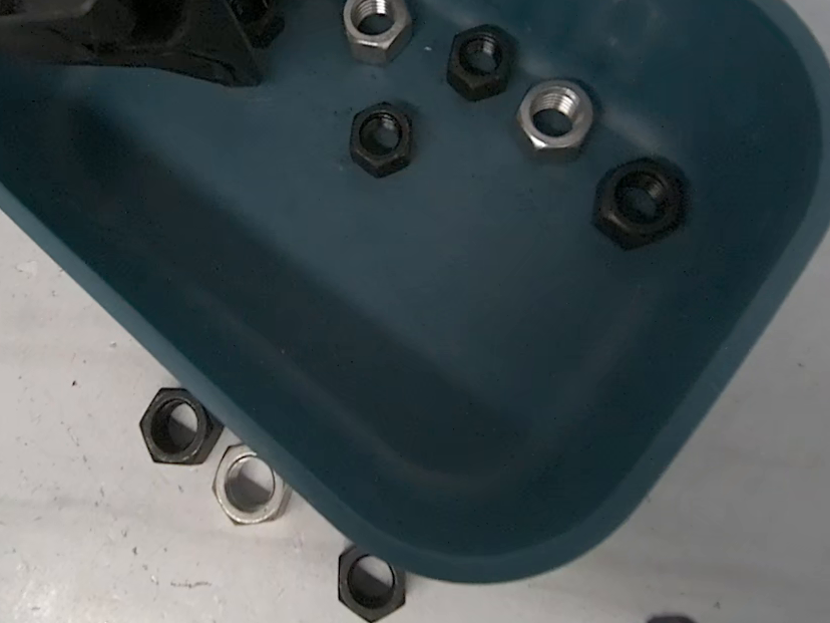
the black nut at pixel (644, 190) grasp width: 0.03 m.
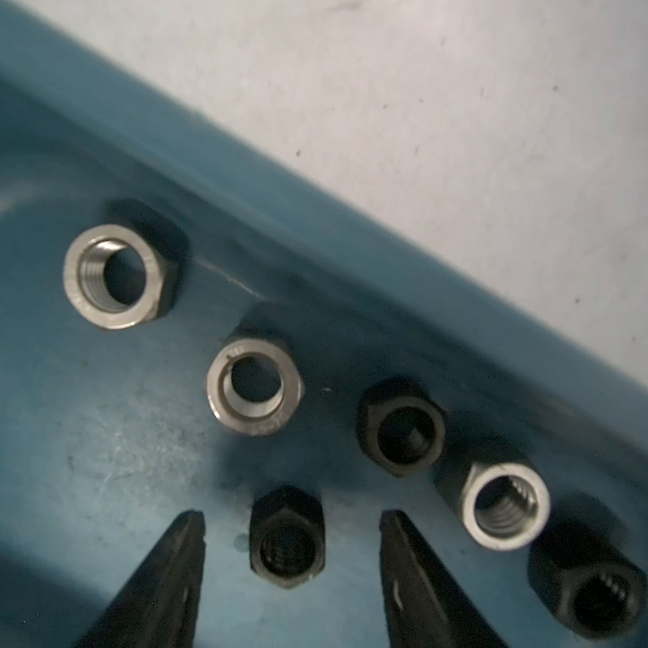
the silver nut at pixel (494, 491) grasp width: 0.02 m.
